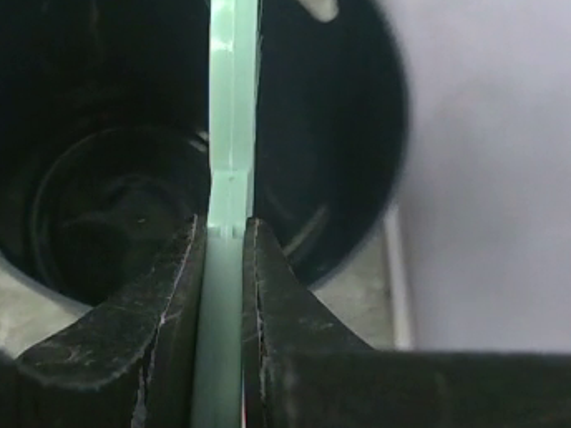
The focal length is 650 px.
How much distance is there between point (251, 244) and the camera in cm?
12.4

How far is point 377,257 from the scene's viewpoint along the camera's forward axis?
20.42 inches

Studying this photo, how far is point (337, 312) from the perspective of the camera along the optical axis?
49.7 cm

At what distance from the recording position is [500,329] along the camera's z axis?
0.441 metres

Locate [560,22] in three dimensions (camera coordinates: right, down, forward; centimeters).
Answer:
(16.4, -11.5, 38.9)

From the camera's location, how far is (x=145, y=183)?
427 mm

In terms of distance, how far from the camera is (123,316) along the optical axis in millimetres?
88

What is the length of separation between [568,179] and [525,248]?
5.6 centimetres

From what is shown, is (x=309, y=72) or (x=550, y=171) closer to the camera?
(x=309, y=72)

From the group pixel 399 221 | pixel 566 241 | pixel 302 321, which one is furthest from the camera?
pixel 399 221

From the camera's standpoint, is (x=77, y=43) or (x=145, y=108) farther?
(x=145, y=108)

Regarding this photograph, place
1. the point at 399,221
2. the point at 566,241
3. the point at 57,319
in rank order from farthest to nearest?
the point at 399,221 → the point at 57,319 → the point at 566,241

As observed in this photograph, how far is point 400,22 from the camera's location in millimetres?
583

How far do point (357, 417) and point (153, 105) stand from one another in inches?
15.71

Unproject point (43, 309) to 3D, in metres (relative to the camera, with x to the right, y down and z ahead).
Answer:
(-0.164, 0.064, 0.440)

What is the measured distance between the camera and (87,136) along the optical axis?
40.6cm

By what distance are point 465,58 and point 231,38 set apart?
0.388 meters

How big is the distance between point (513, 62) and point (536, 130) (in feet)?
0.174

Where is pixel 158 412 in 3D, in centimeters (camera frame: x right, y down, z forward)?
(-1.2, 1.9, 6.4)

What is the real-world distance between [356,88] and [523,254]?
0.593ft

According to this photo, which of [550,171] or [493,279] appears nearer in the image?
[550,171]

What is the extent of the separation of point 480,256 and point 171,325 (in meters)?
0.407

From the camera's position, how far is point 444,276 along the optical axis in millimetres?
507
